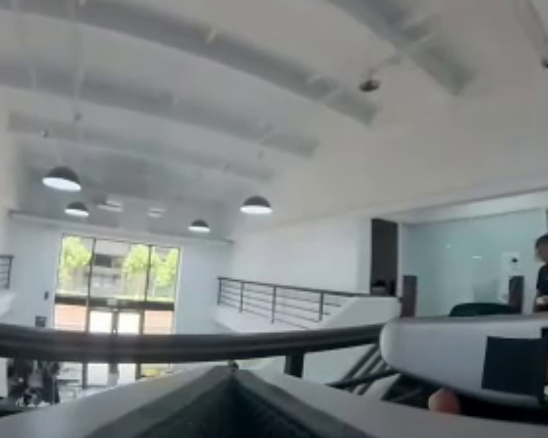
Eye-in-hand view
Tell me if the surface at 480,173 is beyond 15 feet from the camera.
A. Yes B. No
B.
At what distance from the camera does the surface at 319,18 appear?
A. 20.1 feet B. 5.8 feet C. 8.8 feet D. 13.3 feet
C.
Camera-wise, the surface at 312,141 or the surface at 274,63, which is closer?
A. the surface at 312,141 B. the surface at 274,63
B.
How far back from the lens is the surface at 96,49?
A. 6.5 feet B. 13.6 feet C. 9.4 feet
C.
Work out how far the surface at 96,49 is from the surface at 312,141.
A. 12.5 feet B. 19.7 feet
A.
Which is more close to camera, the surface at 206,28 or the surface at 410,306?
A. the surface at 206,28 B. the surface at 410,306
A.
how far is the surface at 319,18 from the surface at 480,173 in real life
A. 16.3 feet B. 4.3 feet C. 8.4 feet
C.
